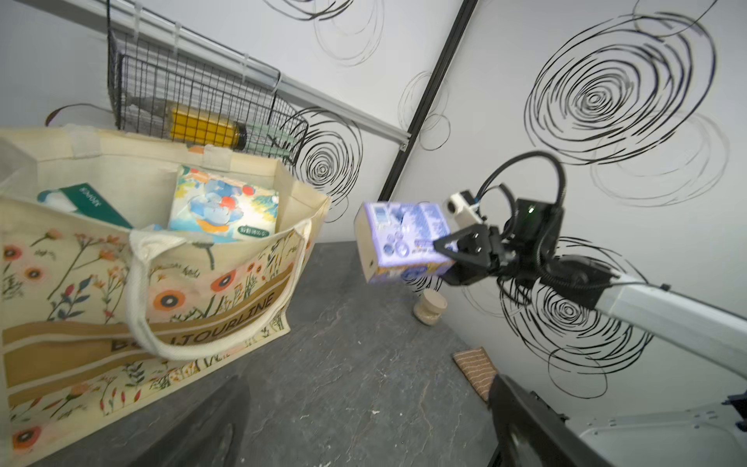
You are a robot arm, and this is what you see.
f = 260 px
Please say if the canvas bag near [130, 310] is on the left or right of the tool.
left
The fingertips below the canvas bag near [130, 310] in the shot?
yes
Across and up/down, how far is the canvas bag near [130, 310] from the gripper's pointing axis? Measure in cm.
left 20.4 centimetres, then down 6.5 centimetres
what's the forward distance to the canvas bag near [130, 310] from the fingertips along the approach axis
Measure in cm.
11.0 centimetres
